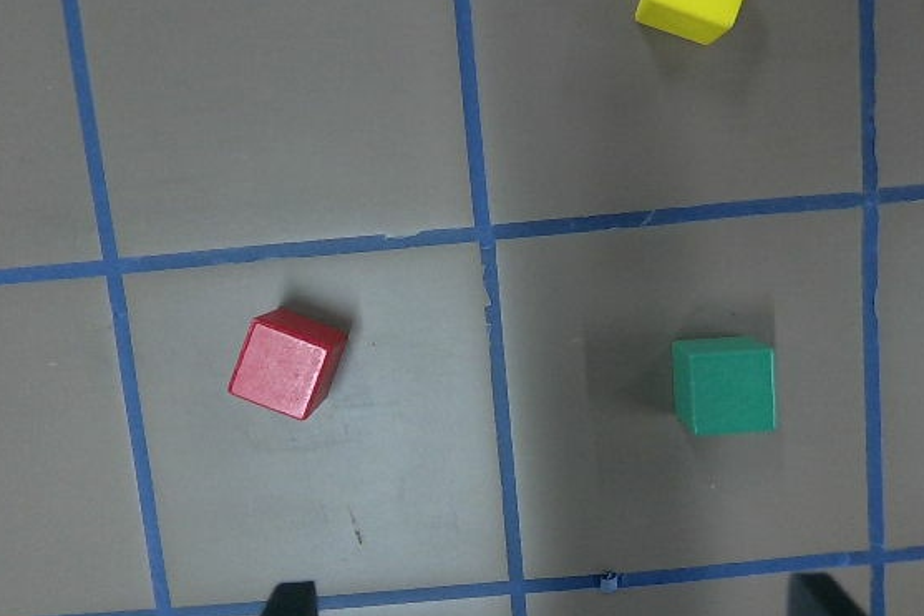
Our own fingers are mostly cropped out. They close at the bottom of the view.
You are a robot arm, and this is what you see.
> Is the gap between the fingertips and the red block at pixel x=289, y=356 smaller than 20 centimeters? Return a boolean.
False
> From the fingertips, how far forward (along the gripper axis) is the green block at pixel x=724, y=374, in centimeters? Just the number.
28.1
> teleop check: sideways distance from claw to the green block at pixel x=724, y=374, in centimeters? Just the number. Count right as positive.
+12.3
